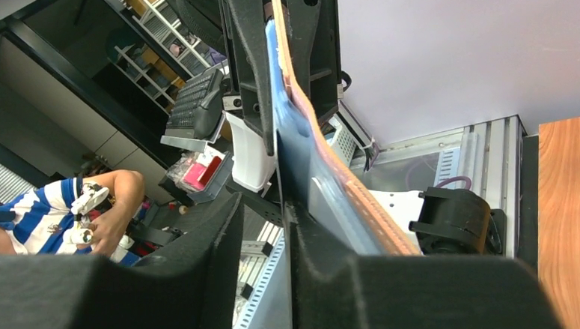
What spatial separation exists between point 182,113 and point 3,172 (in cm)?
339.0

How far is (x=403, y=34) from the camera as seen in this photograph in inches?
22.10

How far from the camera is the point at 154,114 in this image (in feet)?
14.421

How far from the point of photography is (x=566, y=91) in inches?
20.66

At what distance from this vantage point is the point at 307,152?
102 mm

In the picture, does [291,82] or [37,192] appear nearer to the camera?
[291,82]

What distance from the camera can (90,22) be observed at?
390.1 centimetres

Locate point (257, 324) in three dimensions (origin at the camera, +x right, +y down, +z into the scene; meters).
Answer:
(-0.066, 0.327, 0.664)

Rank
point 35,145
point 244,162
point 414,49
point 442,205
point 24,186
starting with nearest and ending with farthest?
point 442,205, point 244,162, point 414,49, point 24,186, point 35,145

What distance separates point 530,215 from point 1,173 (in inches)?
157.50

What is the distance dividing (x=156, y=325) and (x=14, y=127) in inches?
187.59

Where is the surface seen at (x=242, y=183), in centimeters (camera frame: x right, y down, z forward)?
(-7.6, 3.0, 50.6)

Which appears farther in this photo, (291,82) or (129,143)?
(129,143)

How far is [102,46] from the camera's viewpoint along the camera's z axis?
3970 mm

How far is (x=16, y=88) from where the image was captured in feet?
11.960

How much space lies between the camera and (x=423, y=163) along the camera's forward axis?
66.6 centimetres

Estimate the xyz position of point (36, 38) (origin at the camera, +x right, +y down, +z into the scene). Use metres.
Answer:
(-2.771, -1.375, 3.349)

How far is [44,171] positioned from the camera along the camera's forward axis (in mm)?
3639

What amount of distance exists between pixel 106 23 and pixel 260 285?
14.884 feet

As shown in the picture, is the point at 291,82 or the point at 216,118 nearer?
the point at 291,82

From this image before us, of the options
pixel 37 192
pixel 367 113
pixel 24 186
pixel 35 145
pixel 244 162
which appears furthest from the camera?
pixel 35 145

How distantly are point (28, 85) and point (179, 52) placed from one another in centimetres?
180.4

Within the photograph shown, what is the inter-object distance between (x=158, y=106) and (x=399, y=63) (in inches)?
175.38
